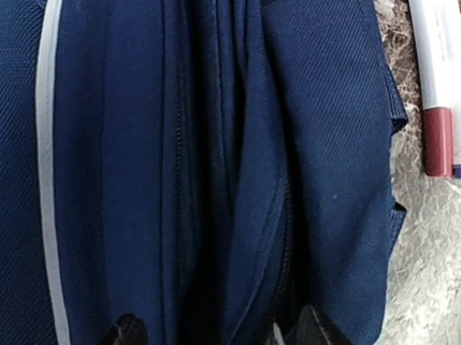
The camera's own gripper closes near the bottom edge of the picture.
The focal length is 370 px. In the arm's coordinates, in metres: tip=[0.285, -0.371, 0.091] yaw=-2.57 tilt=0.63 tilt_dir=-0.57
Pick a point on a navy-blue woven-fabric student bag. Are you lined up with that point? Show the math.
Navy-blue woven-fabric student bag: at (149, 144)
Going straight down, the gripper lands at: (242, 304)
Gap right in the image ~ -0.028 m
Gap up in the image ~ 0.054 m
Image right, in the arm's axes = (cos(yaw), sin(yaw)) = (cos(-2.57), sin(-2.57)) = (-0.841, -0.541)
Image up, in the arm's axes = (-sin(yaw), cos(yaw)) = (0.541, -0.841)
Move = gap right * image right + gap up * image up = -0.028 * (-0.841, -0.541) + 0.054 * (0.541, -0.841) = (0.053, -0.030) m
New position = tip + move = (0.285, -0.371) + (0.053, -0.030) = (0.338, -0.401) m
Distance to move = sqrt(0.053**2 + (-0.030)**2) = 0.061 m
Lined up (within 0.02 m)? 0.061 >= 0.02, so no
